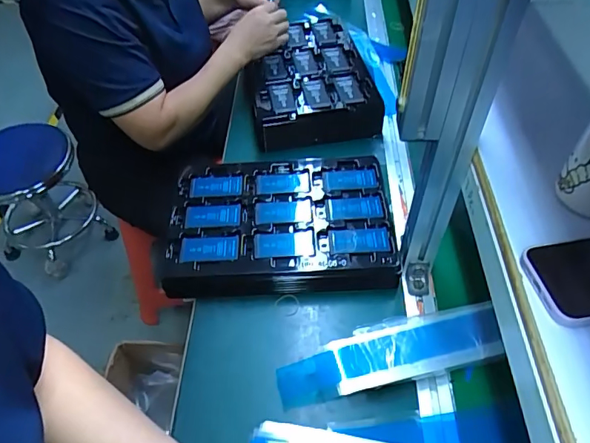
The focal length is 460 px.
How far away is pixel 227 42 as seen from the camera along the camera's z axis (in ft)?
2.84

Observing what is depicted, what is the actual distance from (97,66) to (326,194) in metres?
0.43

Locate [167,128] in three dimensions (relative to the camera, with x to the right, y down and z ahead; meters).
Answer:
(-0.244, -0.177, 0.870)

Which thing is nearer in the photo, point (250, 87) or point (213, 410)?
point (213, 410)

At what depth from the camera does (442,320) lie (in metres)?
0.59

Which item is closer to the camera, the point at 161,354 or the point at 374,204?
the point at 374,204

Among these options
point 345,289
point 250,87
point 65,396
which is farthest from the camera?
point 250,87

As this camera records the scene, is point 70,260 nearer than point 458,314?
No

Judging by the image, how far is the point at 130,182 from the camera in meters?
0.95

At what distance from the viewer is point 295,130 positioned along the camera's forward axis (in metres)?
0.82

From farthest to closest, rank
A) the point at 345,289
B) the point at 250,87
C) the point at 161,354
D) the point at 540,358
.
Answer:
the point at 161,354
the point at 250,87
the point at 345,289
the point at 540,358

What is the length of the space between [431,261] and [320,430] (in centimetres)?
26.4

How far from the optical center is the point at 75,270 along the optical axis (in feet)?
5.31

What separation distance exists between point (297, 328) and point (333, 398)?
102 mm

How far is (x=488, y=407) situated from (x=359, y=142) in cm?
47.8

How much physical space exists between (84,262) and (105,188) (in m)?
0.73

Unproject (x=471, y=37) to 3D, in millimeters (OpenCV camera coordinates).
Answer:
(149, -156, 399)

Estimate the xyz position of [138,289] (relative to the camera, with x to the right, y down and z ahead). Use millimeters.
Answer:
(-472, 204, 1370)

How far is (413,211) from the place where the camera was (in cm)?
60.1

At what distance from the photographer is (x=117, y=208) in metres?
1.04

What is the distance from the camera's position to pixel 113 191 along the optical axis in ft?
3.28

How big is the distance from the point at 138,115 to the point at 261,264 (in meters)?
0.39

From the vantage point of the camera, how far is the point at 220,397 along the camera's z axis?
581 millimetres
